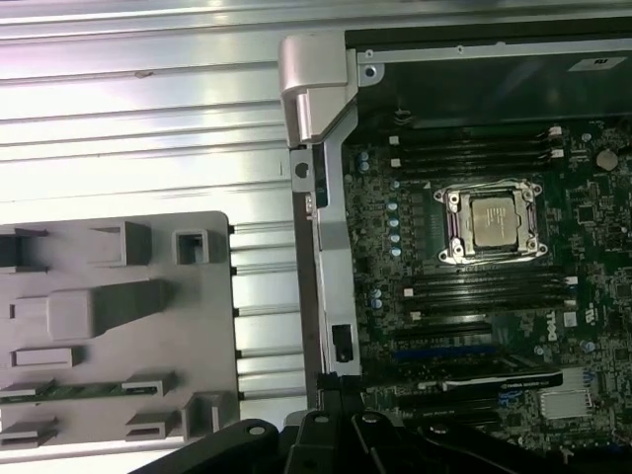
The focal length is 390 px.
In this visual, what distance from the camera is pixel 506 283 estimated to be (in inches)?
14.06

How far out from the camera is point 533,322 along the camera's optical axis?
0.359 metres

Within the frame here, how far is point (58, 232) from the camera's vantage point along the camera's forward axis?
0.364m

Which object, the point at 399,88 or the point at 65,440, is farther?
the point at 65,440

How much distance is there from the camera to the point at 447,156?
361 mm

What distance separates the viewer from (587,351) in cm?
35.7

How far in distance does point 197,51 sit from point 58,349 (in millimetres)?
308

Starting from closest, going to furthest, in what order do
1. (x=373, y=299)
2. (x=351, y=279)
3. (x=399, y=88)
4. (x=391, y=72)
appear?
(x=351, y=279)
(x=391, y=72)
(x=399, y=88)
(x=373, y=299)

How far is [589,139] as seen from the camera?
364 mm

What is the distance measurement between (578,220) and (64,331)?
1.385ft

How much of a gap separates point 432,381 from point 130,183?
1.049ft

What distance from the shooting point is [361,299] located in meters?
0.356

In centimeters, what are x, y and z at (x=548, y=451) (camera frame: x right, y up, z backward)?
(21.5, -19.2, -35.6)

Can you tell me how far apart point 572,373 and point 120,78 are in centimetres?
50.7

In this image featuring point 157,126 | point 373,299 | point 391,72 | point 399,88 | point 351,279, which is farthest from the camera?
point 157,126

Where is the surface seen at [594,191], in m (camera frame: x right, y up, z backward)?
(0.264, 0.049, -0.364)

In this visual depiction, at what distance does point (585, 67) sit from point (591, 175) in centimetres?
15.6

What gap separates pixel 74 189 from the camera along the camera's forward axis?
373mm

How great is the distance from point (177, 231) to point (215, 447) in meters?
0.255

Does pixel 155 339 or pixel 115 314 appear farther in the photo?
pixel 155 339

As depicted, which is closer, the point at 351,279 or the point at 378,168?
the point at 351,279

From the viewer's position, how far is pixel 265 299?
14.66 inches

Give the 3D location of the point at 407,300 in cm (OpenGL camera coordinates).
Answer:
(8.4, -5.2, -35.4)
